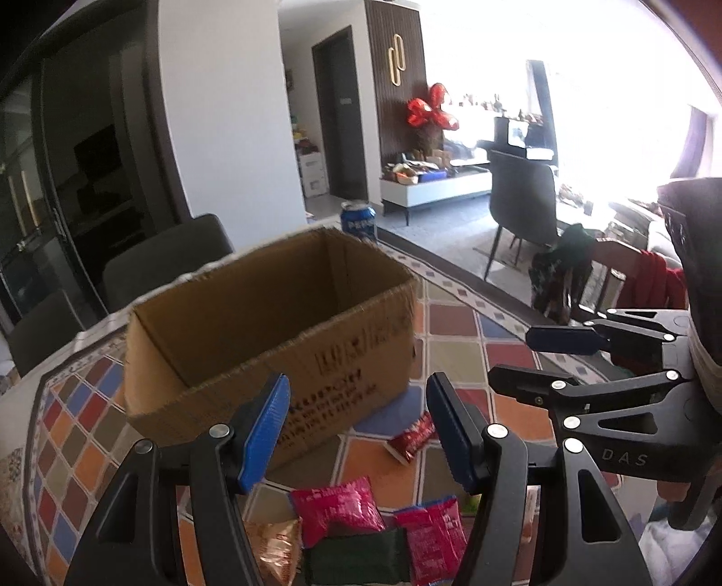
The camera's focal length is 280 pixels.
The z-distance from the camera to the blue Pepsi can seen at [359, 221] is 45 centimetres.
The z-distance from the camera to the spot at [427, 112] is 207 centimetres.
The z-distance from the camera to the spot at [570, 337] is 13 centimetres.
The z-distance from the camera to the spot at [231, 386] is 15 centimetres.
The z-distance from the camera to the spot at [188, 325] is 25 centimetres.
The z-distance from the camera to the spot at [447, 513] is 17 centimetres.
